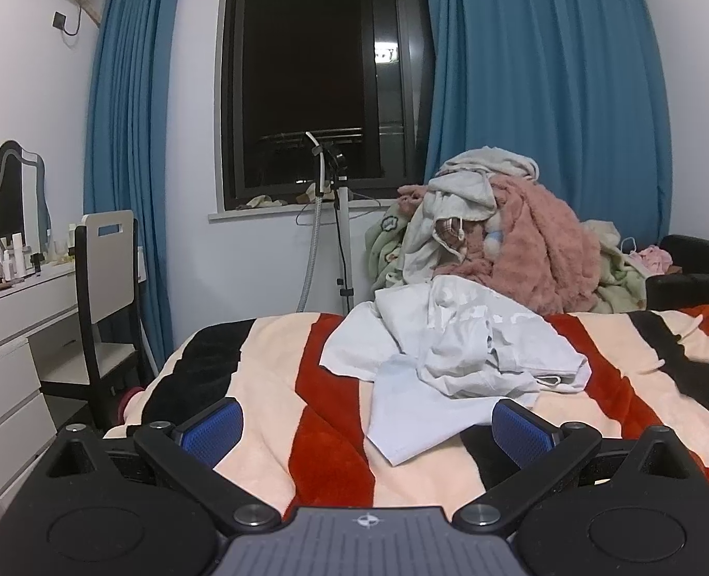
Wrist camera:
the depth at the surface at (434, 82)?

Approximately 1.51 meters.

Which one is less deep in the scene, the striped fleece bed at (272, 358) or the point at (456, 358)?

The point at (456, 358).

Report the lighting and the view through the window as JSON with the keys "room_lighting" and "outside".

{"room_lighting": "evenly lit indoors", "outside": "dark"}

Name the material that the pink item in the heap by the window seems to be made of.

Fluffy, plush fabric

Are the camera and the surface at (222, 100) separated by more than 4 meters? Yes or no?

No.

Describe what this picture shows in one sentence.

A robot gripper faces a bed with a striped fleece cover, on which lie crumpled white clothing and a heap of blankets and fabrics, with a window, blue curtains and a white desk and chair around it.

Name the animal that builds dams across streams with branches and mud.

The beaver

